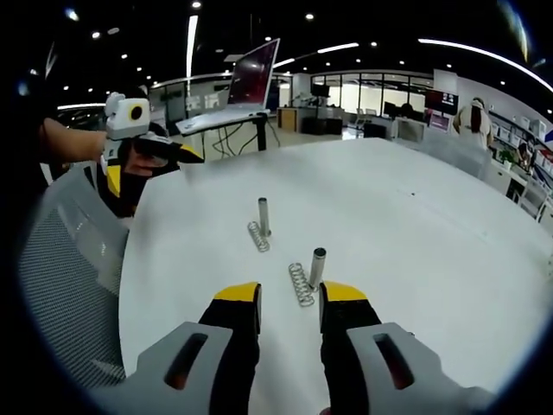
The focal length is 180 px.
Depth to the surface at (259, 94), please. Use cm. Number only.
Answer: 48.0
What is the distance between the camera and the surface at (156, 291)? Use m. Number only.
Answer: 0.165
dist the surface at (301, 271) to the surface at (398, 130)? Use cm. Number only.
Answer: 257.3
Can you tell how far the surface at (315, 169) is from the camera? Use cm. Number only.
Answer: 48.7
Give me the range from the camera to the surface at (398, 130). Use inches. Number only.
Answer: 78.1
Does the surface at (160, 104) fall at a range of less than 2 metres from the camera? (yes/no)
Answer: no
